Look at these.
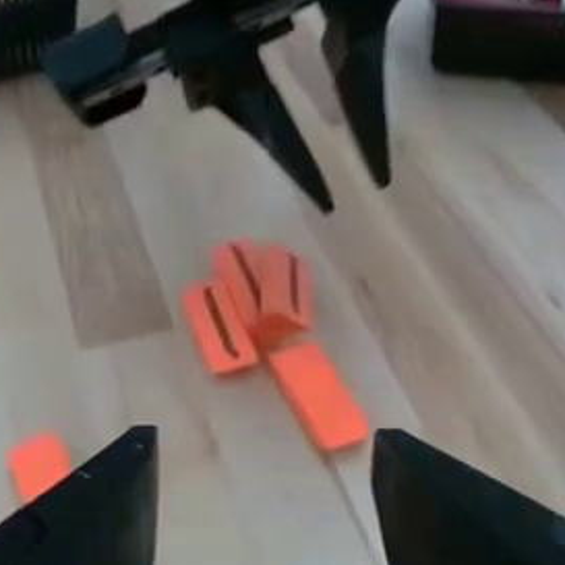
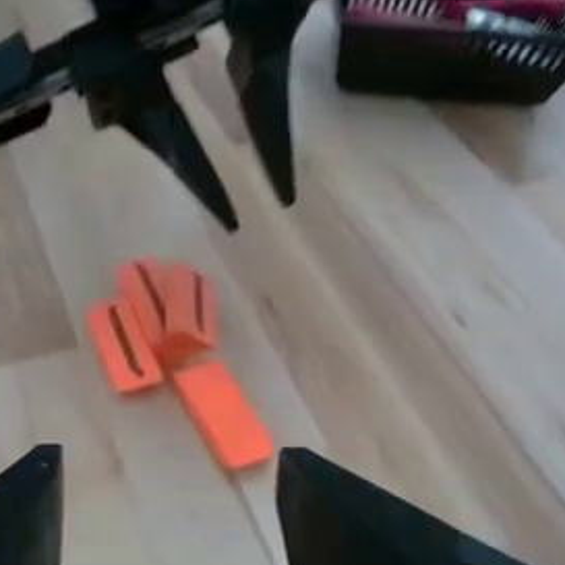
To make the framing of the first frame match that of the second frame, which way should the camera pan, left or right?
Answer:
Right
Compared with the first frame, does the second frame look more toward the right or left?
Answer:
Right
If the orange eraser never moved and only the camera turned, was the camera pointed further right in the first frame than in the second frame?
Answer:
No
